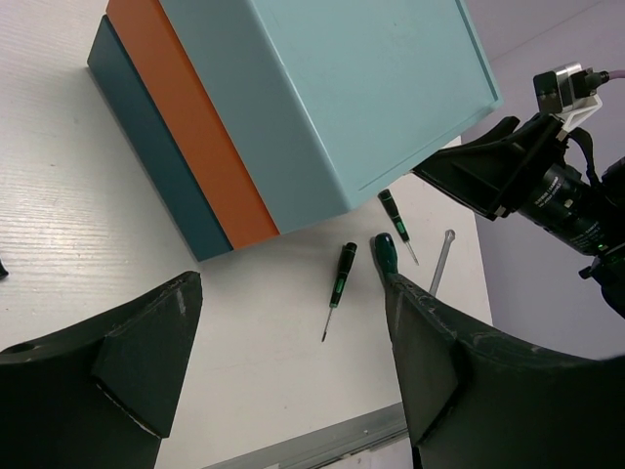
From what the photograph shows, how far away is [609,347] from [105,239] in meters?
0.86

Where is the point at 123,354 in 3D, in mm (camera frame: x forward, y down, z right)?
(88, 27, -42)

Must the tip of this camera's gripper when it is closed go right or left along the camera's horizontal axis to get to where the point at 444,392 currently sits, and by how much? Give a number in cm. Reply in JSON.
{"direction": "right", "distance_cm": 3.6}

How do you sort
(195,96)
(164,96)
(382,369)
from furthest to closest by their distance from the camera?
1. (382,369)
2. (164,96)
3. (195,96)

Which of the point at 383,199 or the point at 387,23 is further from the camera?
the point at 383,199

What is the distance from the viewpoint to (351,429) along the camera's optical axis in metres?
0.51

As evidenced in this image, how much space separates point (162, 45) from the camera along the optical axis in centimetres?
28.6

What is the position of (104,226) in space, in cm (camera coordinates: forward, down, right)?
(36.6, -1.2, -19.2)

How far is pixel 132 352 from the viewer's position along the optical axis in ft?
0.30

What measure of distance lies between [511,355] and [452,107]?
346 millimetres

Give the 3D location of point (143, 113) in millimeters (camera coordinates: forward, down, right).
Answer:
(351, -115, -149)

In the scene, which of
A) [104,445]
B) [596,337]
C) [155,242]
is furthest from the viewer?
[596,337]

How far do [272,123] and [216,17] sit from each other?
75 millimetres

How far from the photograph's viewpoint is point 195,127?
30.6cm

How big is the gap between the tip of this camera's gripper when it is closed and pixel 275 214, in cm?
14.6

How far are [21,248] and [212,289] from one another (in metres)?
0.18

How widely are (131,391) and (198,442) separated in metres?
0.34

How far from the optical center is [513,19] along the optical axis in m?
0.78

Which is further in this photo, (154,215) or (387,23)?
(154,215)

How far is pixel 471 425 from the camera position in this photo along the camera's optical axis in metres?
0.07

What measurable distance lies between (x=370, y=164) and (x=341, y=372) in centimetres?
34.5

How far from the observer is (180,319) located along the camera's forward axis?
4.97 inches

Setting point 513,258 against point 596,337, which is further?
point 513,258

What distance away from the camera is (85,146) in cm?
36.8

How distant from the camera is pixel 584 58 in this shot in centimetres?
76.1

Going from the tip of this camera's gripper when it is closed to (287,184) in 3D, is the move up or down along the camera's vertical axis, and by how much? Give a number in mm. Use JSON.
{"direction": "up", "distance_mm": 54}

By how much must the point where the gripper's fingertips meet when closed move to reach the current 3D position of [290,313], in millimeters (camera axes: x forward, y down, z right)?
(335, 77, -13)
